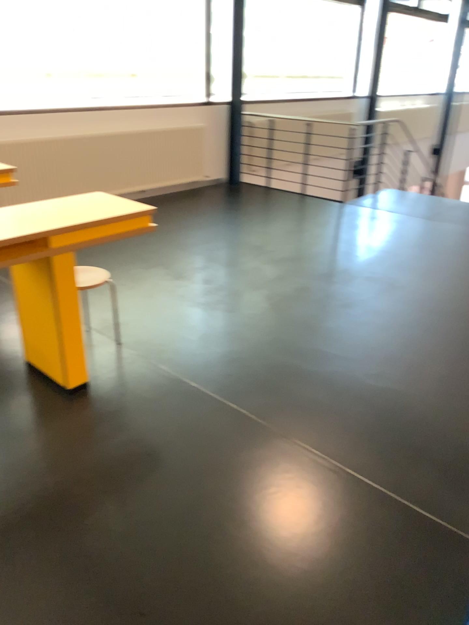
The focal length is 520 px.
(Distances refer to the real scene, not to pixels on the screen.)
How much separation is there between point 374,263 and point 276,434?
2.65 metres

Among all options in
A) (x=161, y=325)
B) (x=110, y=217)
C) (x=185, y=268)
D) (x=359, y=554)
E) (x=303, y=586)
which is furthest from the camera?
(x=185, y=268)

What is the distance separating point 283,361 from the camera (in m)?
3.06

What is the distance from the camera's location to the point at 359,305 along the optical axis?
12.6ft

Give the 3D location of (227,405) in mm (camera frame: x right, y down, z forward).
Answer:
(-32, 508, 2633)

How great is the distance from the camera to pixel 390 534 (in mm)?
1929

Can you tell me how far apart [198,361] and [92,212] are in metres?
1.04

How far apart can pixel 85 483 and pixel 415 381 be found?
1841mm

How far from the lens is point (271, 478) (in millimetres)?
2170

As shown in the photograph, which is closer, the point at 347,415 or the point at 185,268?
the point at 347,415

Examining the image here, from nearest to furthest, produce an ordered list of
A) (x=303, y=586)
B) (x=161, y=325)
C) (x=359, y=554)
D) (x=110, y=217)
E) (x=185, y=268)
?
(x=303, y=586) → (x=359, y=554) → (x=110, y=217) → (x=161, y=325) → (x=185, y=268)

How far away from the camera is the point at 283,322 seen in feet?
11.6

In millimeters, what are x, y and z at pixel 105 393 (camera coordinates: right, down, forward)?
(-674, 459, 2709)

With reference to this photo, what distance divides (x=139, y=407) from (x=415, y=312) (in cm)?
217

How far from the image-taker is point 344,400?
2.71m

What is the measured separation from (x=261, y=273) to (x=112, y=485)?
2589 mm

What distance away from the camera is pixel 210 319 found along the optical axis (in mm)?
3533

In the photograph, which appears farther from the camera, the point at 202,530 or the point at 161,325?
the point at 161,325

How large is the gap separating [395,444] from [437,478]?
0.25m

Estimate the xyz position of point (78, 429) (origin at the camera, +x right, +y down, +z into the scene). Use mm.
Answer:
(-728, 582, 2420)

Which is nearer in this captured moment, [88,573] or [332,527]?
[88,573]

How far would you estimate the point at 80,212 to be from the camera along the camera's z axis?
257 cm

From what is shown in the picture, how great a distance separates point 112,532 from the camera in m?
1.90
